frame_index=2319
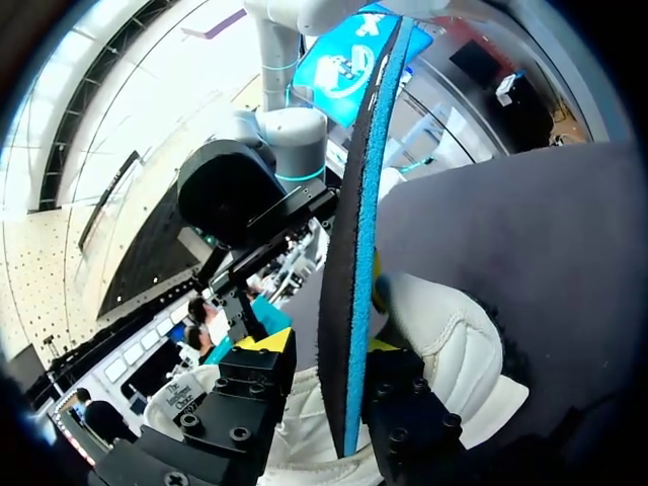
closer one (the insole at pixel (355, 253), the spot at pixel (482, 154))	insole at pixel (355, 253)
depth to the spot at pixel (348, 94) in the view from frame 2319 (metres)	1.23
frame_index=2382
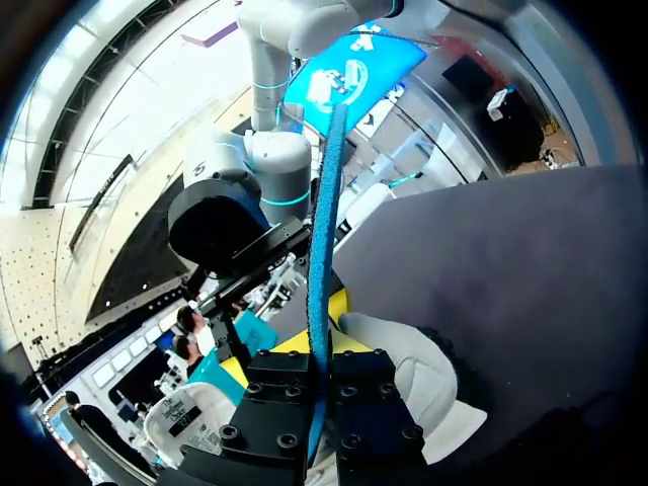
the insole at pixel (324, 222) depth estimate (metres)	0.08
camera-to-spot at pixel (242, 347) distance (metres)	0.17
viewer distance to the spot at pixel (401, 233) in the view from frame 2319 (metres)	0.45
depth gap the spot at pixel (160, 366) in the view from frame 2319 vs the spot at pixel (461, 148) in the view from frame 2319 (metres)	2.38
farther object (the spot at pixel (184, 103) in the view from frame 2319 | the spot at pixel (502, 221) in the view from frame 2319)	spot at pixel (184, 103) in the view from frame 2319
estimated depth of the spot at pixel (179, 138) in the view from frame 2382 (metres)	4.20
